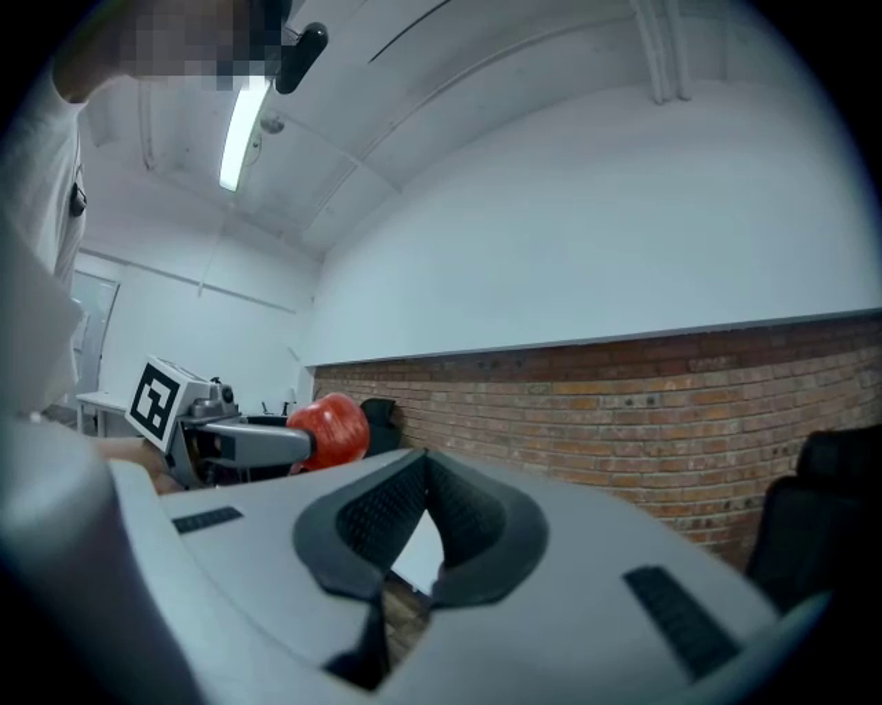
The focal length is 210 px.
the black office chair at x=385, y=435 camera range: 115.5 cm
